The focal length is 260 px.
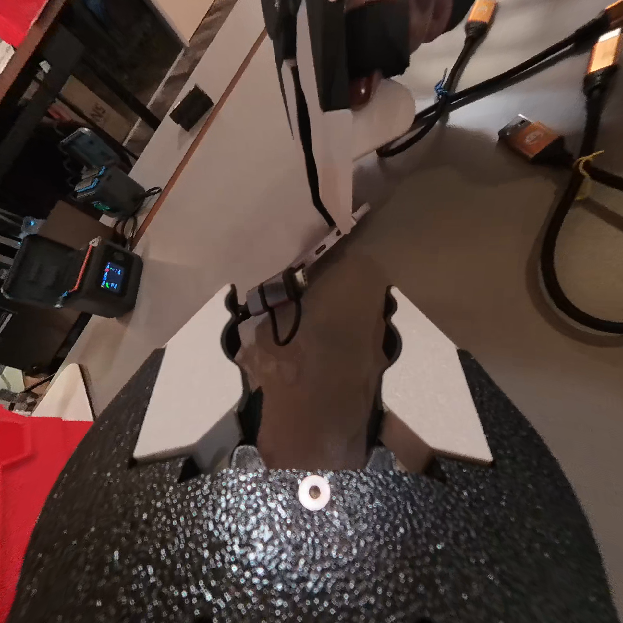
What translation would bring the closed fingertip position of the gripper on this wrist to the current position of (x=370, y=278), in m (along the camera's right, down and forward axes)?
(0.038, -0.006, 0.016)

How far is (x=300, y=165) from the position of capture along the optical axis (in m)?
0.238

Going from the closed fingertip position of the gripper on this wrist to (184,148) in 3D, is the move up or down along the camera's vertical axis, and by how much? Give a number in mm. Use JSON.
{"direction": "up", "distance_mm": 217}

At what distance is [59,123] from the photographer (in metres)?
1.087

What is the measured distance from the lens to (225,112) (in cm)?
34.6

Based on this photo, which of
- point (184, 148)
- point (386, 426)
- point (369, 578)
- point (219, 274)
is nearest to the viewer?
point (369, 578)

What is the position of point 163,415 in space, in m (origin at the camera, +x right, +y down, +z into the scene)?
(-0.038, 0.027, 0.067)

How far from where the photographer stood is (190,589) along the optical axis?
3.9cm

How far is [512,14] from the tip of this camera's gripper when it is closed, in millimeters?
235

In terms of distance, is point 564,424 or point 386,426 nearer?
point 386,426

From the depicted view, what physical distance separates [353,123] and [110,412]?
6.28 inches

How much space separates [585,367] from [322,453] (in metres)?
0.127

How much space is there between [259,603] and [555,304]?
0.150 metres

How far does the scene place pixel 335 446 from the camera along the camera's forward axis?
0.145 metres

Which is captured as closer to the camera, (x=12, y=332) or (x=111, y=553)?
(x=111, y=553)

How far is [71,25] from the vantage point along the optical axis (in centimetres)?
111.5

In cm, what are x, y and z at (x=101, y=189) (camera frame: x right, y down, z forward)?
(-27.5, -15.9, 34.1)

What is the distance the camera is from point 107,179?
343 millimetres

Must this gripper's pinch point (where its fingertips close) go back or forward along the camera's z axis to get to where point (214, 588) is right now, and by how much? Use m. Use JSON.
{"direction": "back", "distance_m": 0.113}

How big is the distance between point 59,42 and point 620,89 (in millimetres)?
1711

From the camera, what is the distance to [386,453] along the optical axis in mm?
60

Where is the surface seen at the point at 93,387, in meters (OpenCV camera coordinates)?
(-0.239, 0.083, 0.287)

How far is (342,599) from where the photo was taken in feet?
0.125

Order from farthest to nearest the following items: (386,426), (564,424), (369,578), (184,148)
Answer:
(184,148)
(564,424)
(386,426)
(369,578)

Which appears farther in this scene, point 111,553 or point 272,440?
point 272,440

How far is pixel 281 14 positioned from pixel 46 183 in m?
1.630

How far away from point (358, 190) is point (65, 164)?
1.548 metres
